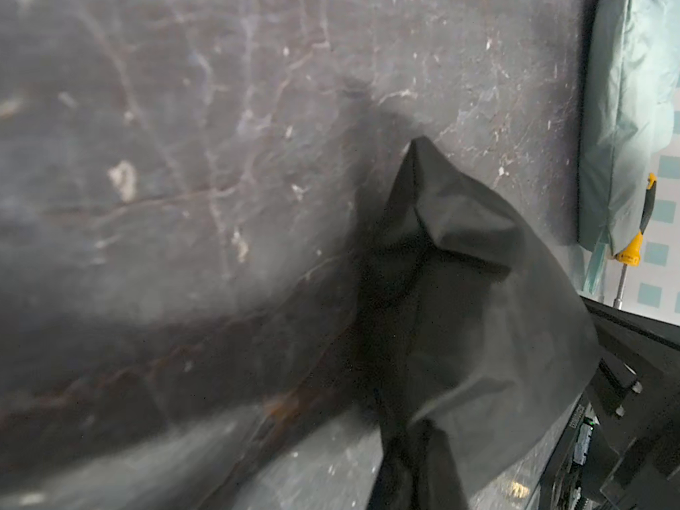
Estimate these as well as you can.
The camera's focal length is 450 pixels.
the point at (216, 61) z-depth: 7.3 cm
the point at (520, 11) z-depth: 15.7 cm
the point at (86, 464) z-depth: 7.2 cm
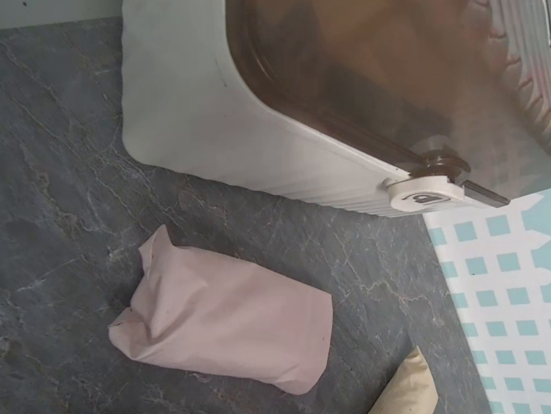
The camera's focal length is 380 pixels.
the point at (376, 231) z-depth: 44.3 cm
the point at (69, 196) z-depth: 24.6 cm
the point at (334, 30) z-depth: 14.1 cm
